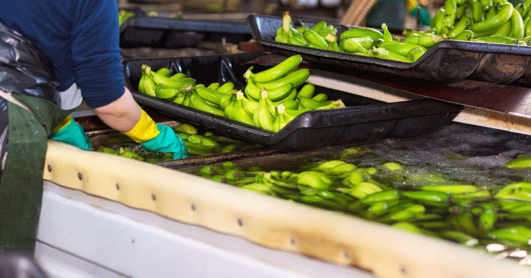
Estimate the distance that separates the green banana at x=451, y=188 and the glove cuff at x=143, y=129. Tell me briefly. ~3.4 ft
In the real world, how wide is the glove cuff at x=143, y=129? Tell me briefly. I'd say 0.3 ft.
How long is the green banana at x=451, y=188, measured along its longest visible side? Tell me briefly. It's 0.5 ft long.
